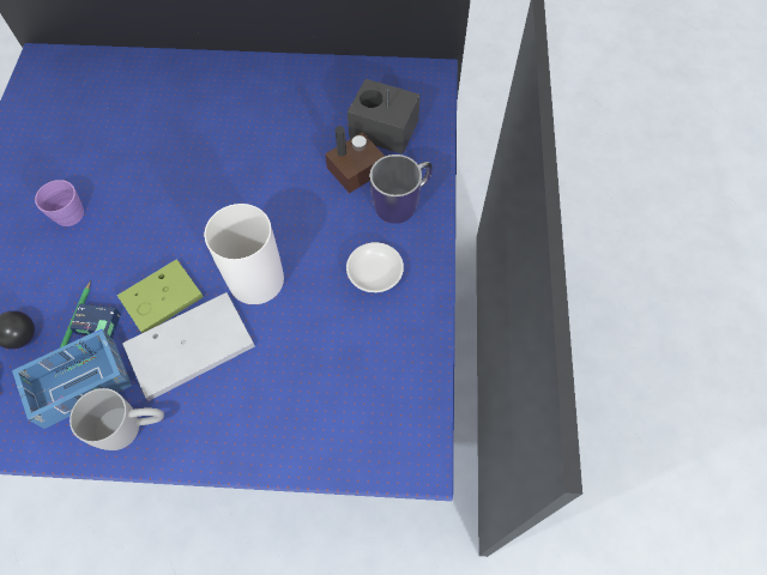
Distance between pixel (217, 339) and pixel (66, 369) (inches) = 8.7 inches
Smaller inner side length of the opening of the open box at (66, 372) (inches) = 2.6 inches
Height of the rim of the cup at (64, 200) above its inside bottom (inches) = 1.7 inches
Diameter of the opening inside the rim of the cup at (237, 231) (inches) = 3.5 inches
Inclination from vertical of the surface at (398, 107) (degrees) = 90 deg
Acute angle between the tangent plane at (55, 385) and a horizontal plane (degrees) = 0 deg
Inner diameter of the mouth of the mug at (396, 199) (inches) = 2.9 inches
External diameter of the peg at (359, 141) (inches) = 0.9 inches
